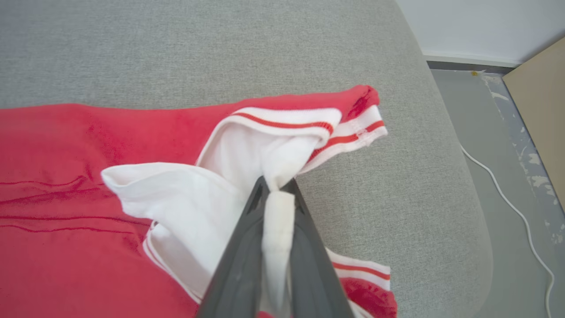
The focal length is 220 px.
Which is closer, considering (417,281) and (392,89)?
(417,281)

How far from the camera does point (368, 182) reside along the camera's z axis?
209mm

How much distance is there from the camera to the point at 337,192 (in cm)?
20.1

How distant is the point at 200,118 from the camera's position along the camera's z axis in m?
0.18

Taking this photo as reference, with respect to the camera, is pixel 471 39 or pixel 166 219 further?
pixel 471 39

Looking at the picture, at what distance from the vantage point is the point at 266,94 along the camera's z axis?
21.2 centimetres

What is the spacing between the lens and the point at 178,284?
153 mm

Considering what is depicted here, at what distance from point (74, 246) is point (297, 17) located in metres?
0.31

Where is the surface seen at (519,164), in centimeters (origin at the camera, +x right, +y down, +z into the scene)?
(81.5, -2.9, 70.6)

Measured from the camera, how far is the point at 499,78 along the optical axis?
2.697 ft

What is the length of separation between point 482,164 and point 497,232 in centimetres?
21.9

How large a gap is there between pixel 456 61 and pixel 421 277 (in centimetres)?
82.6

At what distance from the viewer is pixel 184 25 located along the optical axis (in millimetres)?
221

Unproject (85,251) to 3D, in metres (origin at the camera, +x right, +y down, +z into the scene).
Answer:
(-0.142, 0.056, 0.149)

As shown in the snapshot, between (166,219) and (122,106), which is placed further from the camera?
(122,106)

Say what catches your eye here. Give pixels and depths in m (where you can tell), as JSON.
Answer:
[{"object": "grey floor", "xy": [485, 133], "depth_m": 0.731}, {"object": "thin white cable", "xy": [519, 213]}]

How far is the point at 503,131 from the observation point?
0.74 m

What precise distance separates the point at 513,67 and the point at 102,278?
1.27 m
